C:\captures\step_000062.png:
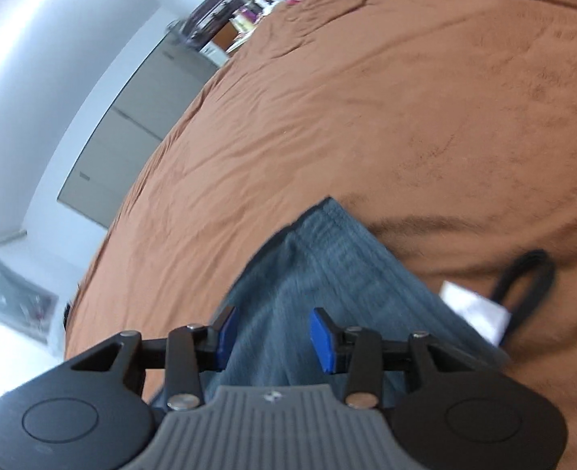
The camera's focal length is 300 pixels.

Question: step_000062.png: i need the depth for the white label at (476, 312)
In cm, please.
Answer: 13.8 cm.

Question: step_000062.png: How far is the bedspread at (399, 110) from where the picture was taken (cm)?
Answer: 26.7 cm.

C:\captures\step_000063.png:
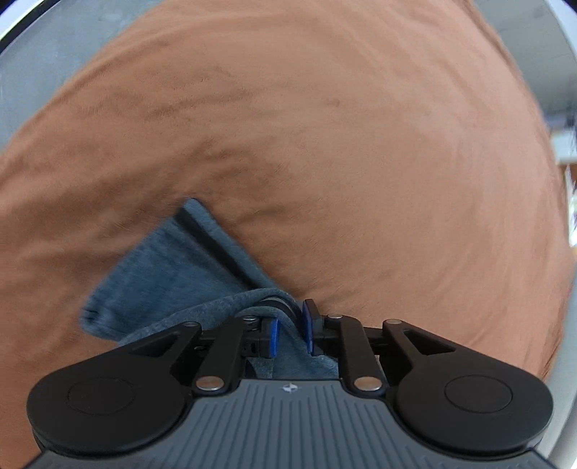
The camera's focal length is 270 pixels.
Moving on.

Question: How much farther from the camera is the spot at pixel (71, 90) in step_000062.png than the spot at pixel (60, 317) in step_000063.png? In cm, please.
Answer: 196.2 cm.

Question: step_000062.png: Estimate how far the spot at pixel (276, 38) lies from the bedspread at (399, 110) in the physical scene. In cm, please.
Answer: 66.2 cm.

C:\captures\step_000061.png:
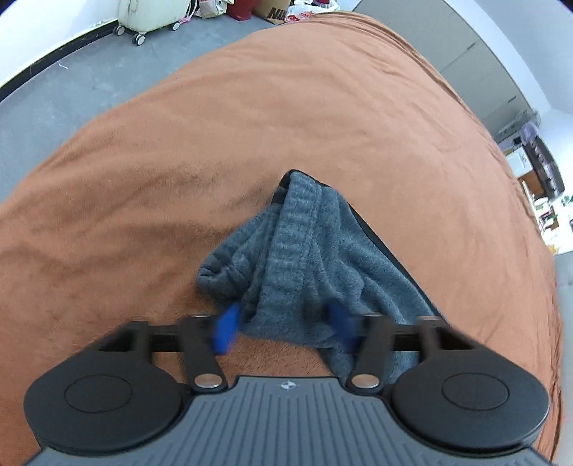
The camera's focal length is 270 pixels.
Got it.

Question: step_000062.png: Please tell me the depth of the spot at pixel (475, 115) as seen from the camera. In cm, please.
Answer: 20.1 cm.

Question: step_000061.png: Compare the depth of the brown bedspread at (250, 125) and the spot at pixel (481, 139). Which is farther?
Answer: The spot at pixel (481, 139).

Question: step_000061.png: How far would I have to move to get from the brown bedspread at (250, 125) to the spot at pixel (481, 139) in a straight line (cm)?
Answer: 96.6 cm.

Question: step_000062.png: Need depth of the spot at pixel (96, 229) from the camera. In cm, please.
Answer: 288.0 cm.

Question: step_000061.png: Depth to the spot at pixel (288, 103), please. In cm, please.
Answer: 24.6 cm.

